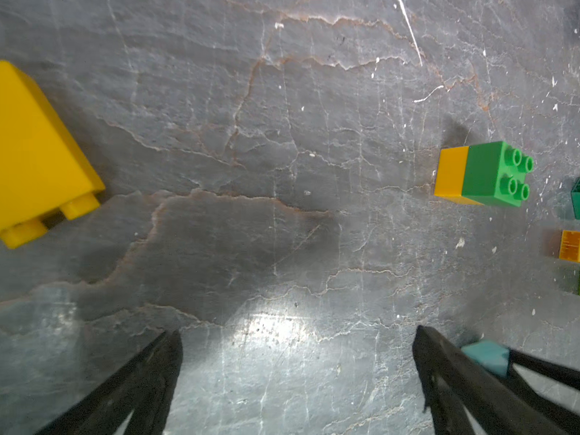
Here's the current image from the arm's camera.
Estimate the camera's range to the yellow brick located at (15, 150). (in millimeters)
It's about 71 millimeters away.
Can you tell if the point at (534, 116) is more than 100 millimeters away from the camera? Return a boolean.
true
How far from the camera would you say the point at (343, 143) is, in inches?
Maybe 5.3 inches.
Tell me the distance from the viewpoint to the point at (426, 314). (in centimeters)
I'd say 17.7 centimeters.
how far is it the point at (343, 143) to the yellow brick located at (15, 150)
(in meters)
It comes to 0.127 meters.
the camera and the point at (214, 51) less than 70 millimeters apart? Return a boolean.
false
